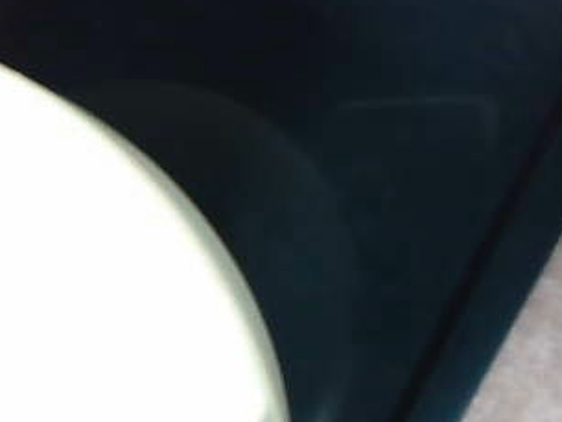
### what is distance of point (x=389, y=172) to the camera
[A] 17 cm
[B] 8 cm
A

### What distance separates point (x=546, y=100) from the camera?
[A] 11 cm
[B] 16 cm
B

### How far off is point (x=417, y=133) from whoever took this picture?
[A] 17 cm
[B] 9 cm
A

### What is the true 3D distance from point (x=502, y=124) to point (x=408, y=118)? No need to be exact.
2 cm.

